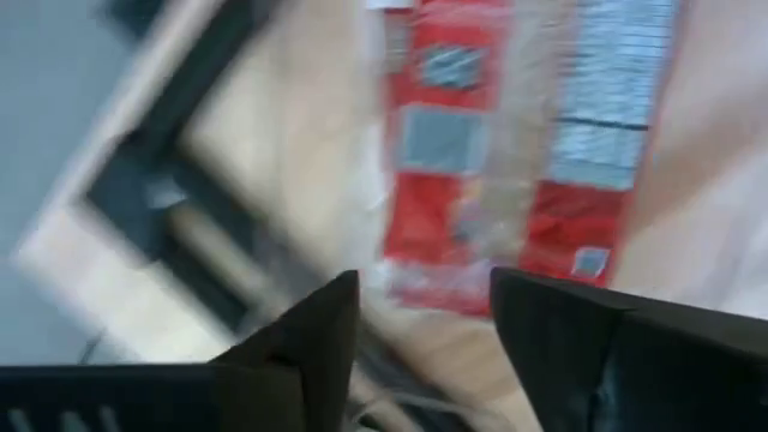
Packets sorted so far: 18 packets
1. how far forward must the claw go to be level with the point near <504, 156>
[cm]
12.3 cm
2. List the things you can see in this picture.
A red plastic packet with printed labels, a light wooden surface, a black frame-like object and dark gripper fingers.
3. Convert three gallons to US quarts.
12 quarts
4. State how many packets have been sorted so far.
18 packets
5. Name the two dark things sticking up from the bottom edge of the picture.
Gripper fingers
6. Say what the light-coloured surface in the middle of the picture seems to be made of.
Pale wood
